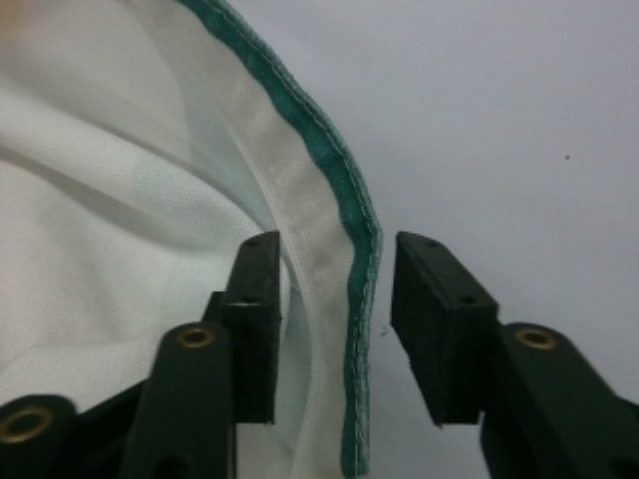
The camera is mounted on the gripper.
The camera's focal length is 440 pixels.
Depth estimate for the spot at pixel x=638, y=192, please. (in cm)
20.8

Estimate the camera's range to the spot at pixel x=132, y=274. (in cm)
15.0

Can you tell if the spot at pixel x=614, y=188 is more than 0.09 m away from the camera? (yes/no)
yes

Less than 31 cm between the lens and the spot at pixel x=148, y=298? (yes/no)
yes

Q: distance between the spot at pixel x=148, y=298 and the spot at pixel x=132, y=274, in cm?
1.1

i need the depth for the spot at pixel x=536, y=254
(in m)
0.184

